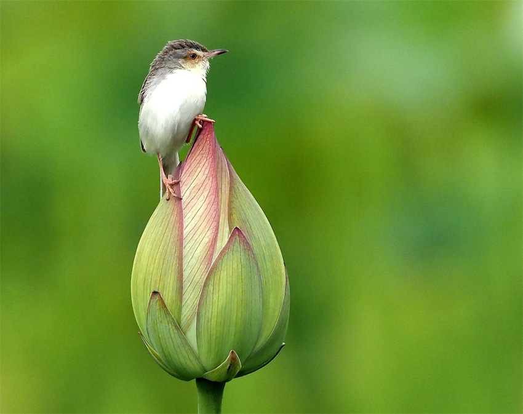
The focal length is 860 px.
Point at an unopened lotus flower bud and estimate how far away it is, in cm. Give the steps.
Pixel: (210, 274)
Opposite edges: (205, 122), (216, 381)
Apparent size = √((216 − 205)² + (381 − 122)²) = 259 px
True size ≈ 11.7 cm
Distance = focal length × true size ÷ apparent size = 860 × 11.7 ÷ 259 = 38.8 cm
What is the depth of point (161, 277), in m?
0.387
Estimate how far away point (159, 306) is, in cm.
38.1
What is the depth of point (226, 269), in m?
0.383
